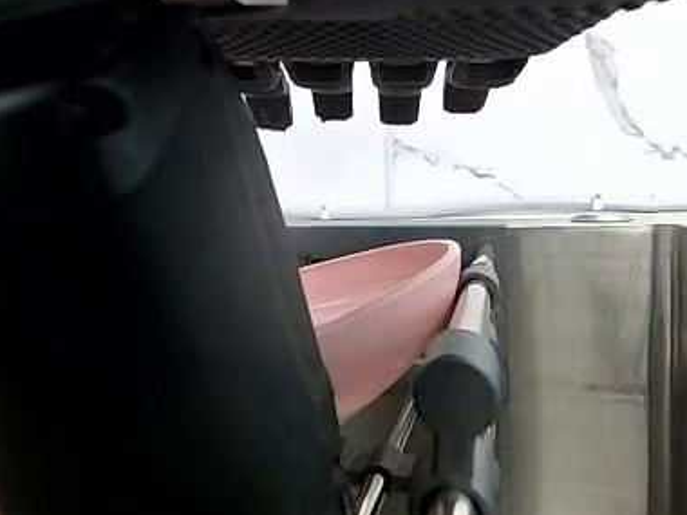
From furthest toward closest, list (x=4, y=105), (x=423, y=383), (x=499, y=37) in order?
(x=423, y=383), (x=499, y=37), (x=4, y=105)

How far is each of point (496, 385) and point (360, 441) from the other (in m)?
0.05

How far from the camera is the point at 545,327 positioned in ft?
0.81

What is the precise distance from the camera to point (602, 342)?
239 millimetres

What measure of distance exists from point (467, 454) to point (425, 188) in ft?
1.12

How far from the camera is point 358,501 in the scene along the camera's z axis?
9.1 centimetres

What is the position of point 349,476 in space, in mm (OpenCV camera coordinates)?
(1, 35, 93)

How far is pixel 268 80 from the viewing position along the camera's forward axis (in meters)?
0.11

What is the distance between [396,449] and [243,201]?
6.5 cm

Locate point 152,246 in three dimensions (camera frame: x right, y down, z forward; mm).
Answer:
(-18, -1, 54)

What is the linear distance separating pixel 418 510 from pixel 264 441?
0.04 metres

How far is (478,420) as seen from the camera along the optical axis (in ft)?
0.32

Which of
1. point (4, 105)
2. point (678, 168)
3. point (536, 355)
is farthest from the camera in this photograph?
point (678, 168)

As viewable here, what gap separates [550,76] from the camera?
38.4 centimetres

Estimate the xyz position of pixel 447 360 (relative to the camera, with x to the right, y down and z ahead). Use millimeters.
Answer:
(19, 19, 103)

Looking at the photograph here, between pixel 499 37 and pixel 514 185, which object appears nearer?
pixel 499 37

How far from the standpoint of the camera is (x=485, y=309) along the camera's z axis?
13.9 cm

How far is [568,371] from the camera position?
0.807 feet

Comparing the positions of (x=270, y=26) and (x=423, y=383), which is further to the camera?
(x=423, y=383)

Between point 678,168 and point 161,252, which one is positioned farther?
point 678,168

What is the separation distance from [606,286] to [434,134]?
214mm

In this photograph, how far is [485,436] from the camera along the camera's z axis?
9.8 centimetres

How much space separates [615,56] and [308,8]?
38.8 cm
